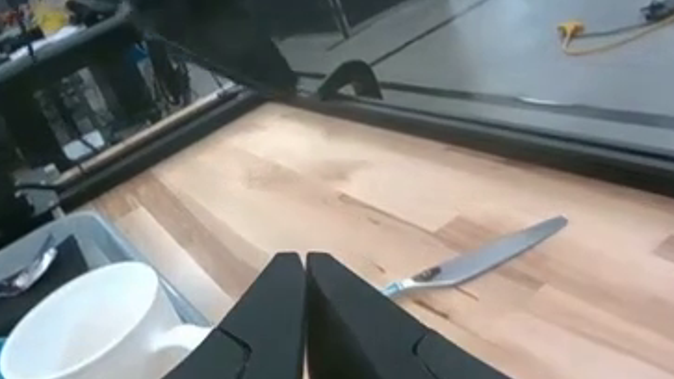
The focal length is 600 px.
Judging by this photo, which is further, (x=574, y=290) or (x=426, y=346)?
(x=574, y=290)

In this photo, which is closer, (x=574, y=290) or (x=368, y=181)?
(x=574, y=290)

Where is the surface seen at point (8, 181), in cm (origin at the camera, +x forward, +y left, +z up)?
(66.0, 38.7, 0.9)

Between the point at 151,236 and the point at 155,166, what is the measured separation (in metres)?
0.204

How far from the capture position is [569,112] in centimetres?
246.6

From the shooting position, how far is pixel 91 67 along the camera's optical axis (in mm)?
1244

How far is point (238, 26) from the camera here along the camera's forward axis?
0.297 meters

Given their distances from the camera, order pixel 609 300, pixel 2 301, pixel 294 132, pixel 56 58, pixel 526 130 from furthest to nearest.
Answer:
1. pixel 56 58
2. pixel 294 132
3. pixel 2 301
4. pixel 526 130
5. pixel 609 300

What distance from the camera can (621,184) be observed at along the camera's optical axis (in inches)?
16.18

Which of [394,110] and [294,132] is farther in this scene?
[294,132]

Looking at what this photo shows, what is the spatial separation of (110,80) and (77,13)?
20.3cm

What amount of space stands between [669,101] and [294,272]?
8.189 ft

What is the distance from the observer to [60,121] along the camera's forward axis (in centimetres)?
123.6

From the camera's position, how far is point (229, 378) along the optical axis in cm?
6.1

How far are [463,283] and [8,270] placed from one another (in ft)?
1.583

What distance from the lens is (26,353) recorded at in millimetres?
272

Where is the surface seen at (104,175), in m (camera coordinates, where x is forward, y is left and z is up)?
(0.732, 0.295, 0.017)

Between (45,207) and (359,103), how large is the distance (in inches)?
15.53

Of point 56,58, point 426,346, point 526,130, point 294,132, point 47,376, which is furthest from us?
point 56,58

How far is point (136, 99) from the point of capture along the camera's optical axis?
1.324 metres

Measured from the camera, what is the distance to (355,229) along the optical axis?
0.465 meters

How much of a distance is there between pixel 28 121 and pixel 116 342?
3.653 feet

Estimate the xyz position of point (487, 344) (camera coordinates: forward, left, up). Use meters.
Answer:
(0.327, -0.075, -0.079)
